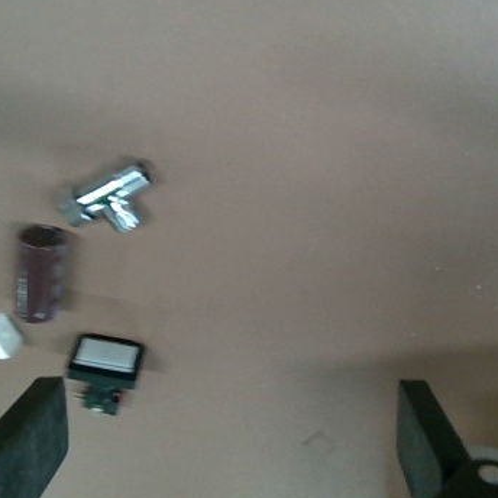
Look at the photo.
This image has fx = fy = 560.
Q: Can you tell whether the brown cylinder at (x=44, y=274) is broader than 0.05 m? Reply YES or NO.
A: NO.
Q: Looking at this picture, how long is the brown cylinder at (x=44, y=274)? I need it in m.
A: Best guess, 0.067 m.
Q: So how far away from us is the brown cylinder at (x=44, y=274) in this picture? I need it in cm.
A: I'd estimate 36.7 cm.
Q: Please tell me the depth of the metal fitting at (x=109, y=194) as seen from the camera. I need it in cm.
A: I'd estimate 35.2 cm.
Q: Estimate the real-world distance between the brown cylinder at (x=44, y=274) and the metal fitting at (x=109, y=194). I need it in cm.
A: Best guess: 7.2 cm.
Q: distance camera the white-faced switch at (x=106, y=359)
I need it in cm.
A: 39.6 cm, roughly.
